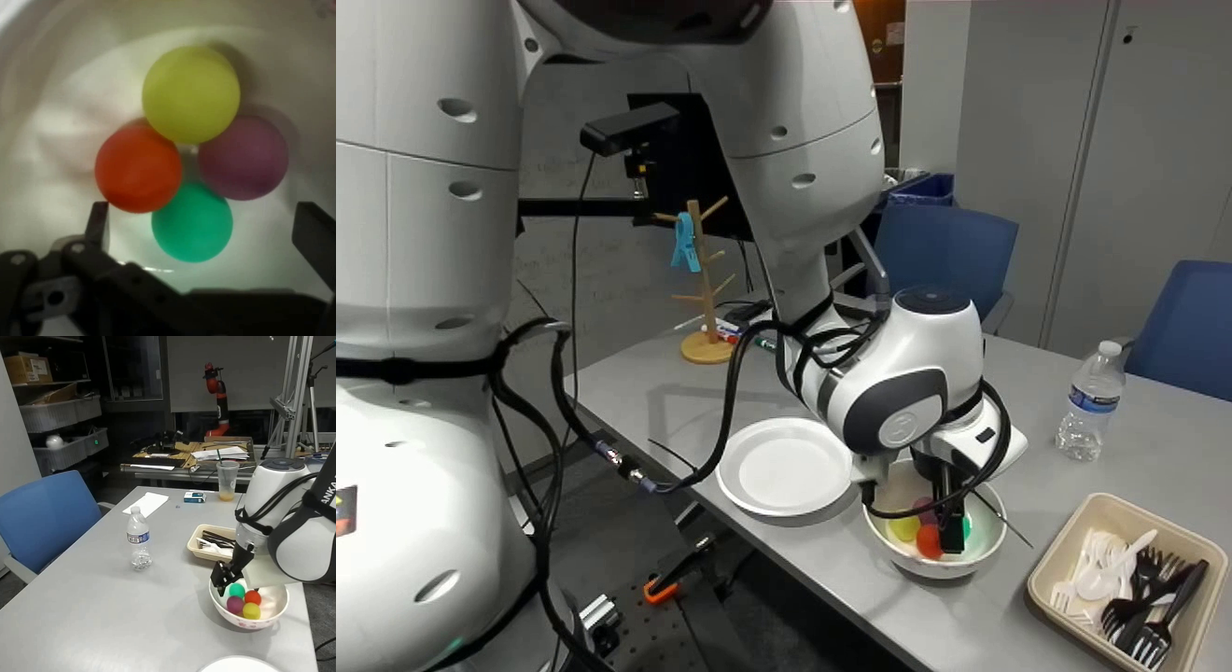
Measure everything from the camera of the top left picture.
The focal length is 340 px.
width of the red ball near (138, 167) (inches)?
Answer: 1.5
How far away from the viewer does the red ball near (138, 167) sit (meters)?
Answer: 0.141
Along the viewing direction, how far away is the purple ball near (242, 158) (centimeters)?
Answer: 14.8
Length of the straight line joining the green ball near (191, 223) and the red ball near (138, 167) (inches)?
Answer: 1.6
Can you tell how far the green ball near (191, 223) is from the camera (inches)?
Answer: 6.2
